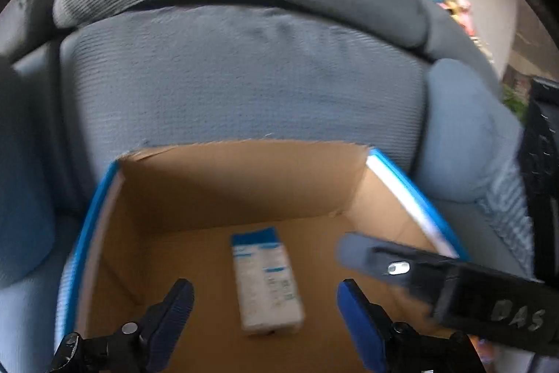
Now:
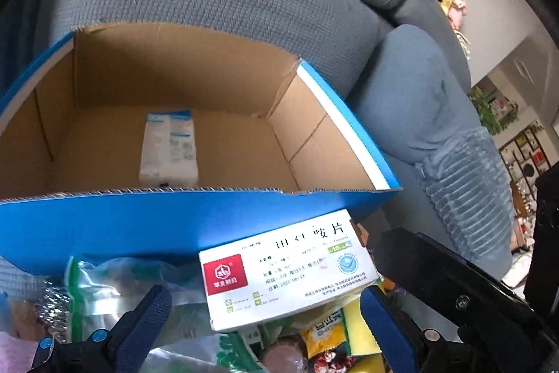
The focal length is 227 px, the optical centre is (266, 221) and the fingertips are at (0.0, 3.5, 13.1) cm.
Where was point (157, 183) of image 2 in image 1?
[264, 332]
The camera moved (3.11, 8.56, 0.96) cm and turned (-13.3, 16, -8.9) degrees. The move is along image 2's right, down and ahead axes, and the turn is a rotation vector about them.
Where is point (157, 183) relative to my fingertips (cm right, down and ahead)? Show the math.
Match in image 1: (264, 332)
Lens distortion: too large to triangulate
Depth by eye ≈ 19.2 cm
Right of the camera ≈ -10.1 cm
Down from the camera ≈ -3.6 cm
Offset = (right, down, depth) − fingertips = (-10.1, -3.6, 19.2) − (0.0, 3.5, 13.1) = (-10.1, -7.1, 6.1) cm
Between the fingers? no
